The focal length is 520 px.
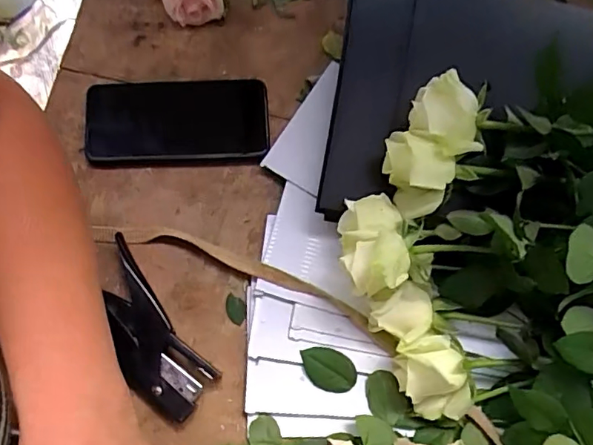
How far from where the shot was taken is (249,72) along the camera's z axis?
0.50 m

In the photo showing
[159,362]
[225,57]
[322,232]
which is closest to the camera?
[159,362]

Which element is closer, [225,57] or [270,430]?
[270,430]

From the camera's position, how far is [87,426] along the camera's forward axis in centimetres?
21.8

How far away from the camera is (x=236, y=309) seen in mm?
428

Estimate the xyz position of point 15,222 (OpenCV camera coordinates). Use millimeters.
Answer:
(-147, 0, 261)

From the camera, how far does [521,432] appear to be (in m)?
0.39

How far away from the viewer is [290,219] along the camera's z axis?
17.41 inches

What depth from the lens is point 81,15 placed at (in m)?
0.52

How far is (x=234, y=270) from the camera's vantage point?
43.0 cm

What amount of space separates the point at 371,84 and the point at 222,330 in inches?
9.45

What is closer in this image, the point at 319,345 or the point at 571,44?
the point at 319,345

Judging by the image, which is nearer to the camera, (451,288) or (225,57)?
(451,288)

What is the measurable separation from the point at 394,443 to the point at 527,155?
22.9 cm

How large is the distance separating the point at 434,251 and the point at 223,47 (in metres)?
0.28

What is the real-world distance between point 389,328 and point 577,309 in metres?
0.13

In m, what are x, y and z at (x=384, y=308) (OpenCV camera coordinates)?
(0.064, 0.065, 0.389)

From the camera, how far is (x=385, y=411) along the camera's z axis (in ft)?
1.33

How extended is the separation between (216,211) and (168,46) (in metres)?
0.17

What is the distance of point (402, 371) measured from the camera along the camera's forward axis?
0.40m

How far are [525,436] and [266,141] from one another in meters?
0.31

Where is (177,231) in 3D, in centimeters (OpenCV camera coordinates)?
(-10.1, 0.8, 43.4)

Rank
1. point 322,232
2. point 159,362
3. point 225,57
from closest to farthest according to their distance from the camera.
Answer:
1. point 159,362
2. point 322,232
3. point 225,57
